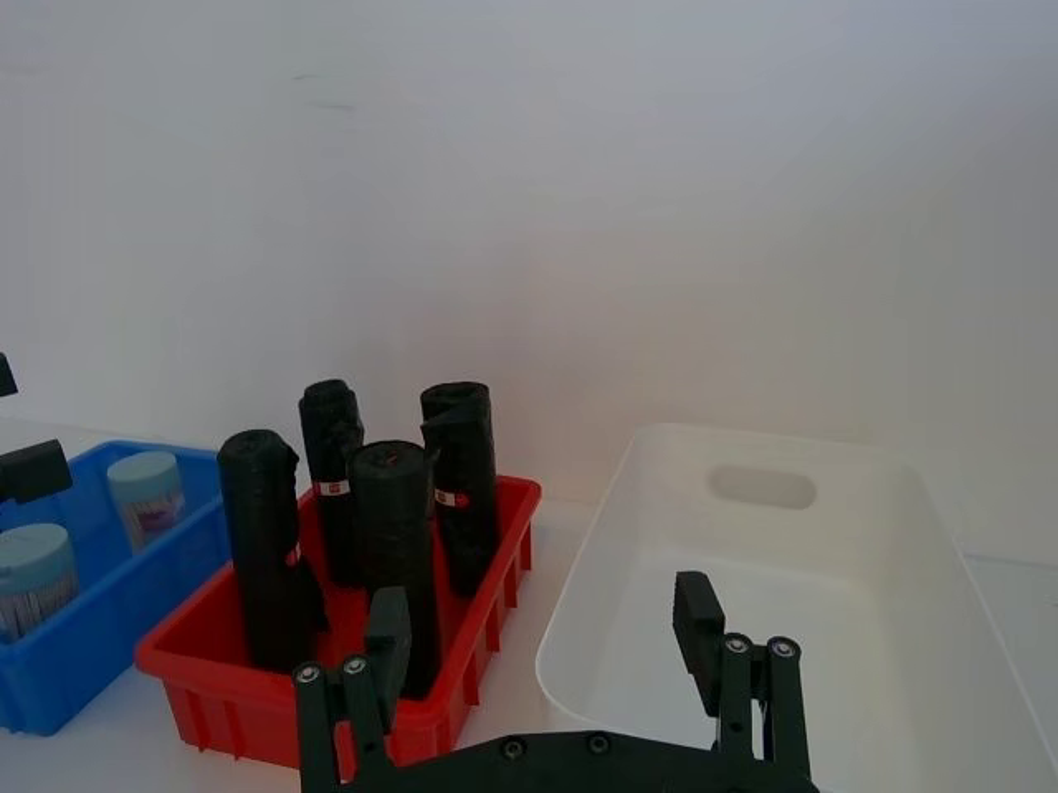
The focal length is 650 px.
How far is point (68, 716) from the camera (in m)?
0.386
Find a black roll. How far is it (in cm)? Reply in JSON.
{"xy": [281, 595], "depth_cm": 38.8}
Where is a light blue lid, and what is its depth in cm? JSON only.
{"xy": [35, 552], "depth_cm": 41.8}
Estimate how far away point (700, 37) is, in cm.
44.8
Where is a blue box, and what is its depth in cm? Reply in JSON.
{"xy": [53, 669], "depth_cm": 37.1}
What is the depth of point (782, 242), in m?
0.480
